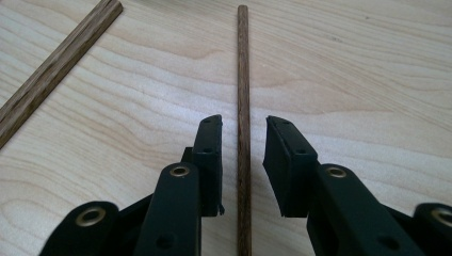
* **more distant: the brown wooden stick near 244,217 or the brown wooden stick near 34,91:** The brown wooden stick near 34,91.
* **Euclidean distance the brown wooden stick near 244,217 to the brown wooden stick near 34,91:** 135mm.
